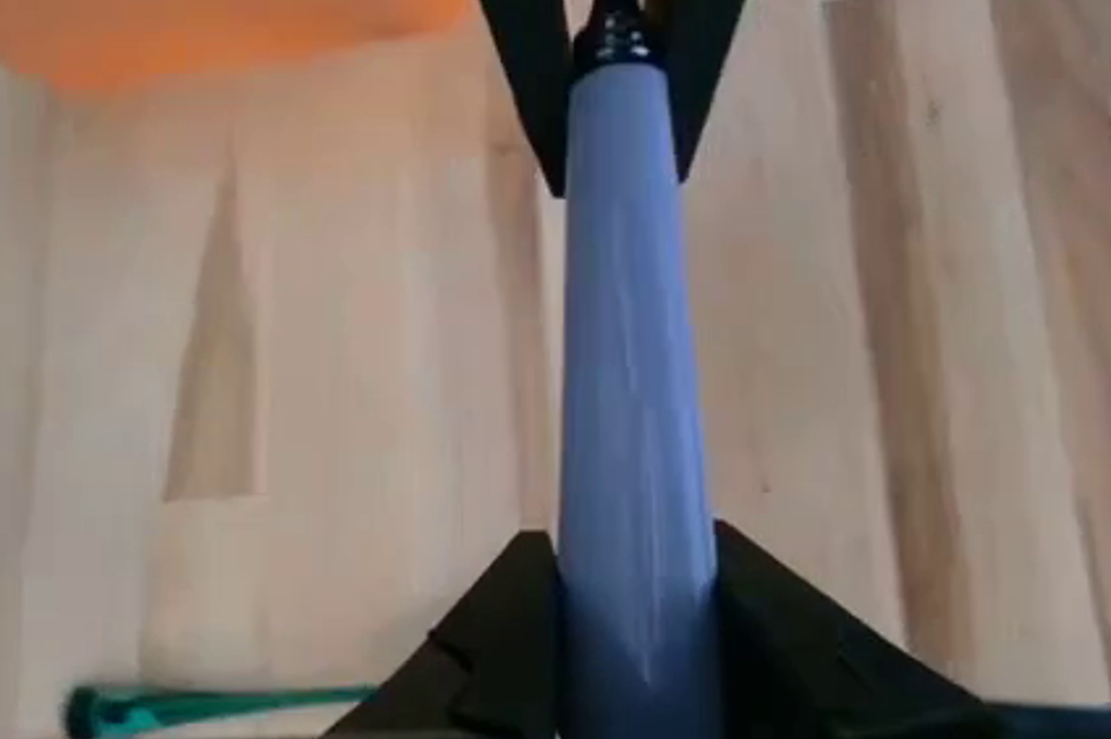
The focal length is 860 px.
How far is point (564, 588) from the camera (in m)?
0.087
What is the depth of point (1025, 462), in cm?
21.4
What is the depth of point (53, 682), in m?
0.265
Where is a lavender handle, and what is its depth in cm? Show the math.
Position in the image: (640, 643)
Opposite edges: (565, 430), (701, 428)
Apparent span = sqrt((701 - 565)^2 + (430 - 428)^2) = 136 px
True span ≈ 1.4 cm
Distance from the camera = focal length * true span / apparent span = 860 * 1.4 / 136 = 8.9 cm
